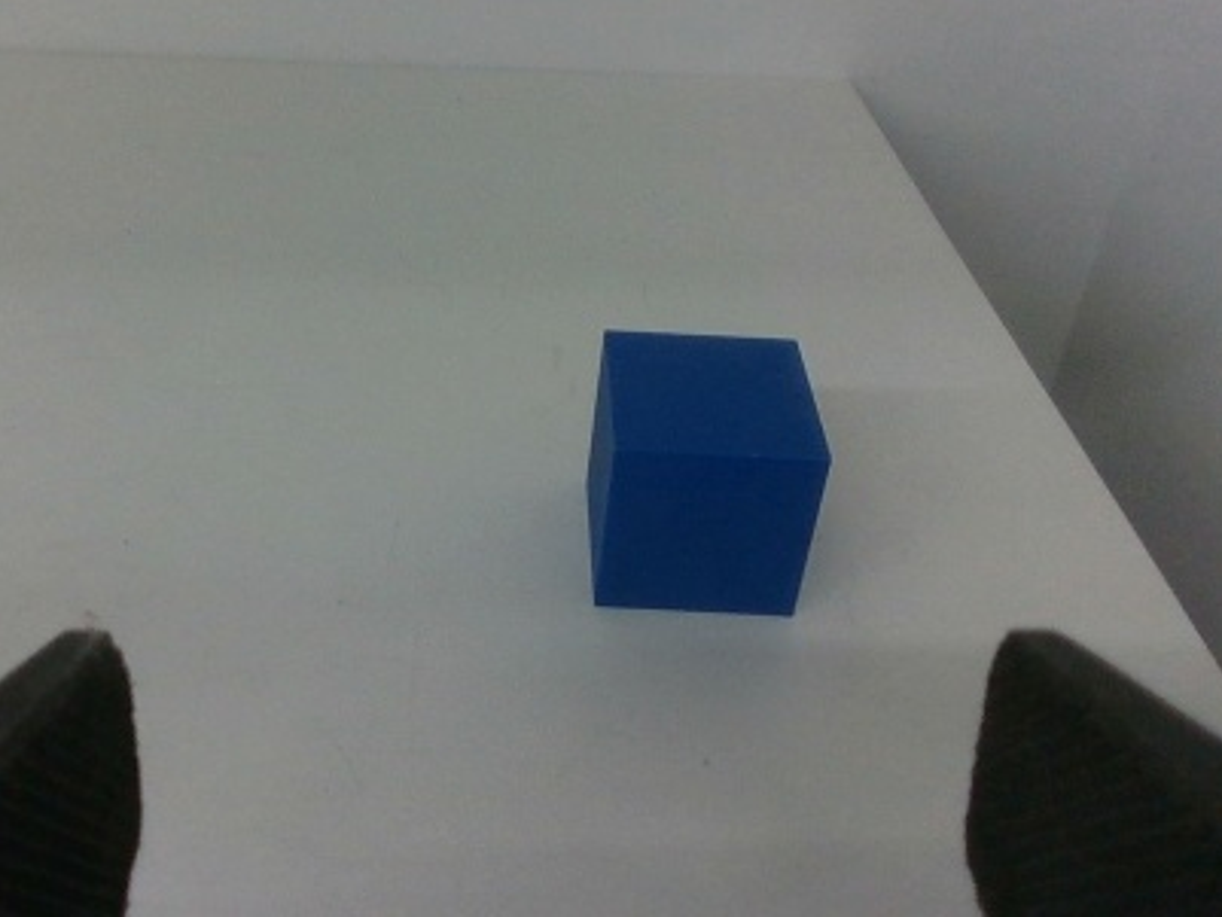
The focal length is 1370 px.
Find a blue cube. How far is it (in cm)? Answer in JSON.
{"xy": [711, 449], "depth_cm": 30.6}
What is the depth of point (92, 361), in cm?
41.1
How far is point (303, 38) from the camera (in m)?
0.606
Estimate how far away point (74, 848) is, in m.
0.104
